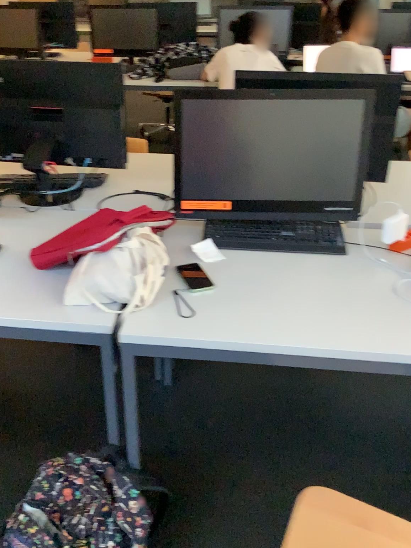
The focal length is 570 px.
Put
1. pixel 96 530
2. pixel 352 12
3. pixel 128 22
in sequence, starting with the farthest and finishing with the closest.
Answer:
pixel 128 22 > pixel 352 12 > pixel 96 530

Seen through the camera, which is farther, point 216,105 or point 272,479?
point 272,479

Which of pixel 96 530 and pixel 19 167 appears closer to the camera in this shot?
pixel 96 530

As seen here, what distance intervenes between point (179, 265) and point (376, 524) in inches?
32.8

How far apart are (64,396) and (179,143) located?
1136 mm

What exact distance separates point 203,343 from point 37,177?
3.54 ft

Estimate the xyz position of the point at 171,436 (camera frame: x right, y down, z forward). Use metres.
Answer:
(-0.12, 0.59, 2.08)

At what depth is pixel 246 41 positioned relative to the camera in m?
3.74

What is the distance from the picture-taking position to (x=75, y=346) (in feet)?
7.58

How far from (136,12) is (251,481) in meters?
3.85

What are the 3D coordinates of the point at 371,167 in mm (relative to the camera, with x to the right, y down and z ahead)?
(637, -411, 2184)

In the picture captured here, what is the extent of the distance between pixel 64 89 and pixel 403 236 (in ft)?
4.28

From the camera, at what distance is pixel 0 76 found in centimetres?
207

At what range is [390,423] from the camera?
2156 mm

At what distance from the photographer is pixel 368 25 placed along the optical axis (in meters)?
3.71

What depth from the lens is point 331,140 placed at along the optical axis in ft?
5.59

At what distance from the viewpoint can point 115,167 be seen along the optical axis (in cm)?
219

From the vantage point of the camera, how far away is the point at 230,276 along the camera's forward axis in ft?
5.36

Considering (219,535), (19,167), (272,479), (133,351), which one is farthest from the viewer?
(19,167)

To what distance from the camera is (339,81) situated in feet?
5.98

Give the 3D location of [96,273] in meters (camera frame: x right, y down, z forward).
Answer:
(-0.28, 0.00, 1.47)

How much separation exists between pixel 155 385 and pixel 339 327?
108 cm

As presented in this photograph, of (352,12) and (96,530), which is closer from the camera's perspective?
(96,530)
